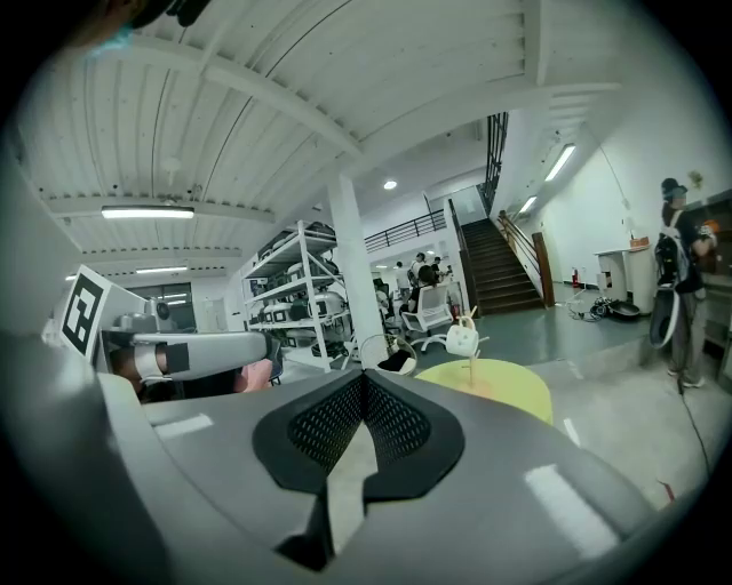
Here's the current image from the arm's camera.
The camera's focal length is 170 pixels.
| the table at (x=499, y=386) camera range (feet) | 1.7 |
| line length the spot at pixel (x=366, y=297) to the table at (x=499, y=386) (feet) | 4.7 |
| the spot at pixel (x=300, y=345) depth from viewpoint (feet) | 6.9 |
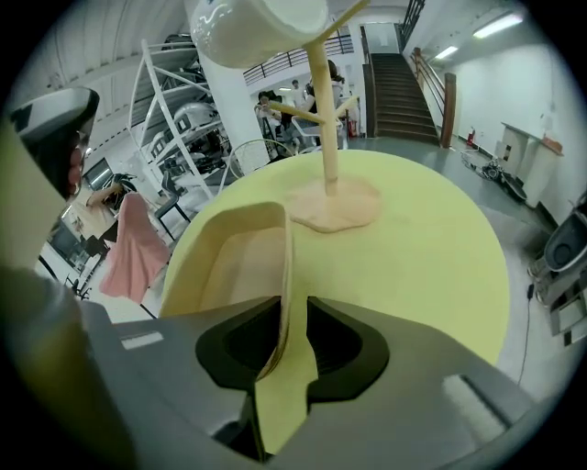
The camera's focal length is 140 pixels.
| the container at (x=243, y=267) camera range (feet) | 0.5 |
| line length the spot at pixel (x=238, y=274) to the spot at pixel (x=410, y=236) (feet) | 0.7 |
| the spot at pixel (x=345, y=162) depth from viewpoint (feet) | 1.0 |
